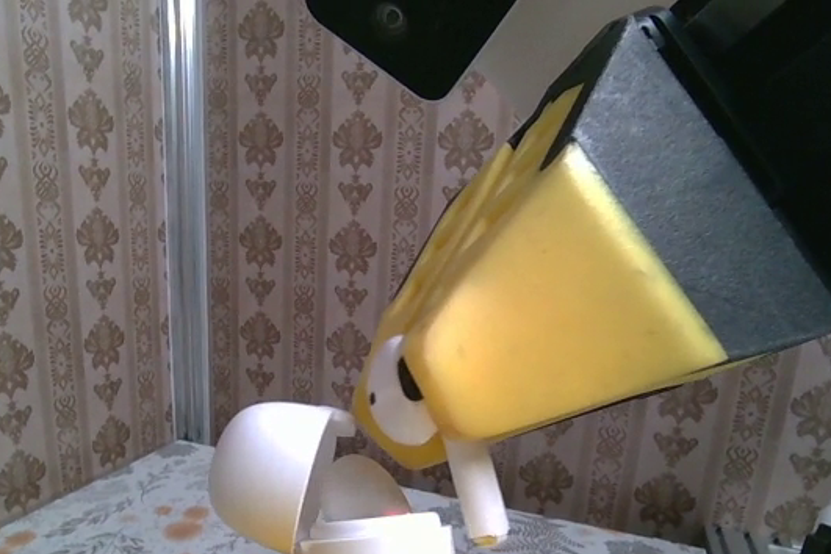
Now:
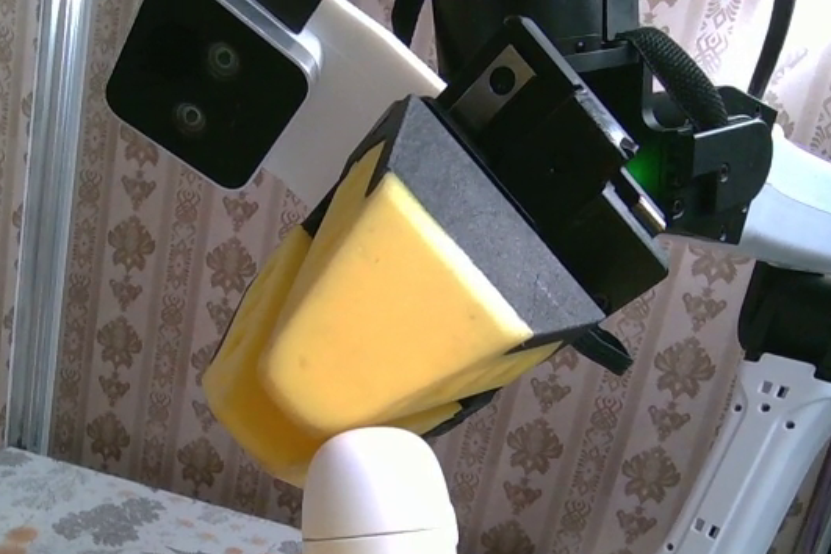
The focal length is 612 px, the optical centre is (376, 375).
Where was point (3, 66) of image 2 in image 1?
[136, 99]
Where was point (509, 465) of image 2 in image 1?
[658, 415]
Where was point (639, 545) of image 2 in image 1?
[820, 490]
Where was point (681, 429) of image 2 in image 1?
out of view
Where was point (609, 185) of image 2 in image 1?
moved
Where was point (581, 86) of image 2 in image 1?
moved
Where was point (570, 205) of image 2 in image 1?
moved
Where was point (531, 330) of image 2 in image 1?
moved
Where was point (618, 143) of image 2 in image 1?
out of view
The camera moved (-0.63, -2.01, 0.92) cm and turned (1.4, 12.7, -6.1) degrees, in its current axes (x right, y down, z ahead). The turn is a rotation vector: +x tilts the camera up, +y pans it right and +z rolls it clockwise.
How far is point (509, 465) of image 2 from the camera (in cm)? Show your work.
In image 1: (658, 415)
Lens distortion: small
Without the rotation = (658, 415) rotated by (-1.4, -12.7, 6.1) degrees = (501, 448)
Parallax in y = 448 − 465 = -17 px
Pixels from centre = 448 − 375 = 73 px
Depth = (focal length × move down − pixels from centre × move ahead) / parallax = (612 × (-2.01) − 73 × 0.92) / (-17) = (-1230.12 − 67.16) / (-17) = -1297.28 / (-17) = 76.3 cm
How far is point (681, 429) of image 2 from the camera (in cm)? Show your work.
In image 1: out of view, so can't triangulate
Depth by eye ≈ 71.6 cm
